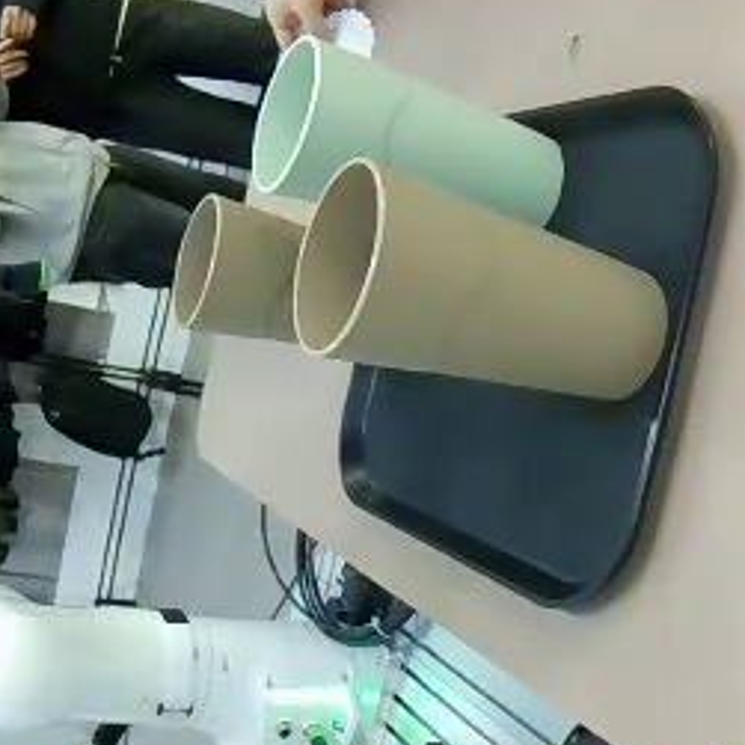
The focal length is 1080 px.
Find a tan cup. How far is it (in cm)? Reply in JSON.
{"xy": [419, 280], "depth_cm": 42.1}
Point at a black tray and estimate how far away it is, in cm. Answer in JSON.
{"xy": [526, 485], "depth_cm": 57.6}
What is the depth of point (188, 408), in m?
4.29
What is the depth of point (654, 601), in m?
0.47
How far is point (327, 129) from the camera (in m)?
0.51
